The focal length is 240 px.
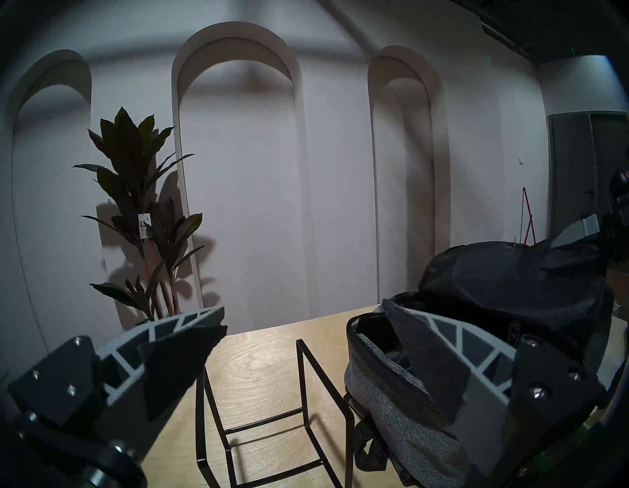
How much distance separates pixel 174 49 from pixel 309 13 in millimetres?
924

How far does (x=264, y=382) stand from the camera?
1.246 ft

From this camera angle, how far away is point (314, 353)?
452 mm

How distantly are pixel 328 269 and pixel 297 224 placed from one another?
40.2 centimetres

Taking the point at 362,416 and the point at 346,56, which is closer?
the point at 362,416

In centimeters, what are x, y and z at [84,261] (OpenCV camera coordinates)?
(-145.3, 12.1, 131.8)

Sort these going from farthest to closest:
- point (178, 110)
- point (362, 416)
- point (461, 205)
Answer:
point (461, 205) > point (178, 110) > point (362, 416)

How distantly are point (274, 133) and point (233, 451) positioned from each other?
5.624ft

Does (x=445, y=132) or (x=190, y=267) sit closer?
(x=190, y=267)

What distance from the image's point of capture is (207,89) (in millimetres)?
1442

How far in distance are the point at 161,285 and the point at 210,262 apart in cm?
40.8

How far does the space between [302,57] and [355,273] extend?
152.5 cm

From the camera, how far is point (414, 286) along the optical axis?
223.8cm

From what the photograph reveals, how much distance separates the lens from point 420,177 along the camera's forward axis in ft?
6.82

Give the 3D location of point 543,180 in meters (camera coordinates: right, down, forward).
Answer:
(3.381, -0.893, 2.853)

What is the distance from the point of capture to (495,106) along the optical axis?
2.05 metres

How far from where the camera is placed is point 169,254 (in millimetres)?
1246

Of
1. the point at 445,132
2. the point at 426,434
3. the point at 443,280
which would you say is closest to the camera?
the point at 426,434

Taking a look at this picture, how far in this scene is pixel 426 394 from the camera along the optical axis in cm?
19.5

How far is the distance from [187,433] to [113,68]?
177.4 centimetres

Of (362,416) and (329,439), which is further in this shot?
(362,416)

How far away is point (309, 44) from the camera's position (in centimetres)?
142.2

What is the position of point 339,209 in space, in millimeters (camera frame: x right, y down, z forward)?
(203, -233, 1658)
